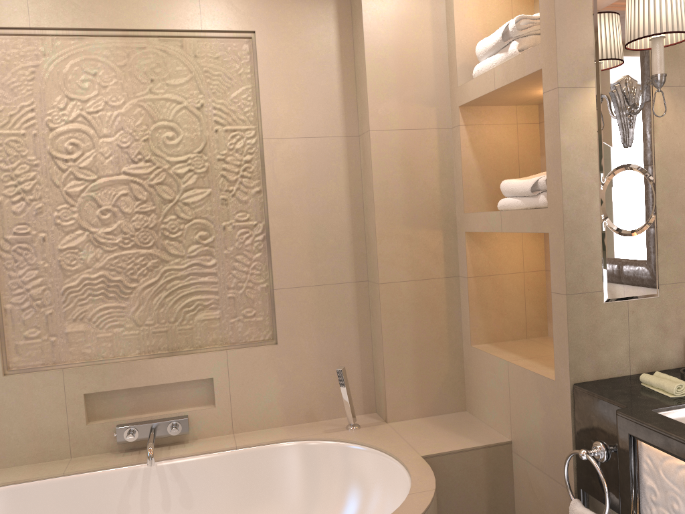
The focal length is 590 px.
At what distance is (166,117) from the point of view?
2.43 metres

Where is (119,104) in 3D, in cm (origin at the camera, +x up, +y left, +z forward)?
(61, 89, 238)

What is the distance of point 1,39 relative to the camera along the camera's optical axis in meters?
2.26

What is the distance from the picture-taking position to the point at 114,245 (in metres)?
2.40

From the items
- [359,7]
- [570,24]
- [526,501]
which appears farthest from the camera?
[359,7]

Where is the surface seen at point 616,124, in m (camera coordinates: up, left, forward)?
(0.42, -0.86, 1.87)

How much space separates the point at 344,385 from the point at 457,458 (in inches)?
20.7

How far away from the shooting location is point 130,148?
2.40 m

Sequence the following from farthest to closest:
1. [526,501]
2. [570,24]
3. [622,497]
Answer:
[526,501]
[570,24]
[622,497]

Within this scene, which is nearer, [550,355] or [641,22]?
[641,22]

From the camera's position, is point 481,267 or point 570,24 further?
point 481,267

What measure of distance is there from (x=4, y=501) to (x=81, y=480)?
261 millimetres

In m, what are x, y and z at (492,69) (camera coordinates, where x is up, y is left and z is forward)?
(0.69, -0.55, 2.19)

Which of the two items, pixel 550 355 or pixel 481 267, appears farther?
pixel 481 267

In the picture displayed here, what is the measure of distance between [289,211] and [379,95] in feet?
2.02

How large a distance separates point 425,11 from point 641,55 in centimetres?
95

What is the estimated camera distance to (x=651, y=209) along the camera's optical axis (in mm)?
1914

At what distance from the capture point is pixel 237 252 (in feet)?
8.27

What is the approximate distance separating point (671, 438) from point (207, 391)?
1763 mm

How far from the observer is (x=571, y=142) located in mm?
1835

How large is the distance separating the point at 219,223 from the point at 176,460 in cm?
96

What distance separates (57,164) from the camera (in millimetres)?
2329

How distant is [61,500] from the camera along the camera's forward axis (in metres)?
2.19
